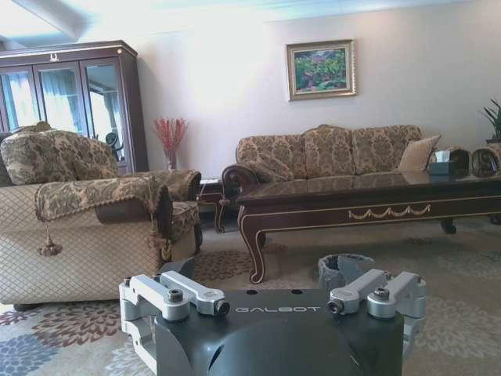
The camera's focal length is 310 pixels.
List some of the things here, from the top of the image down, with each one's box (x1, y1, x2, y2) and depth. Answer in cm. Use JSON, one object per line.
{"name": "gold framed painting", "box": [287, 40, 356, 100], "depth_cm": 361.4}
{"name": "dark wooden cabinet", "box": [0, 41, 148, 174], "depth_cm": 333.0}
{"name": "red dried flower", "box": [154, 118, 188, 156], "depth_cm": 363.1}
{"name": "brown floral sofa", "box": [222, 125, 470, 189], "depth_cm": 342.4}
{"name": "brown floral sofa", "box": [0, 126, 202, 304], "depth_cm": 152.6}
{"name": "beige throw pillow", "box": [398, 136, 441, 171], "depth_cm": 307.4}
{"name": "glass vase", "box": [165, 150, 177, 170], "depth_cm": 360.8}
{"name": "beige throw pillow", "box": [244, 153, 294, 183], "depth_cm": 297.3}
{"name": "tissue box", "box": [428, 161, 456, 175], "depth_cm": 197.3}
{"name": "dark wooden side table", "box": [196, 178, 228, 233], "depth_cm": 299.3}
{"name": "floral rug", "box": [0, 219, 501, 376], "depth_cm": 114.8}

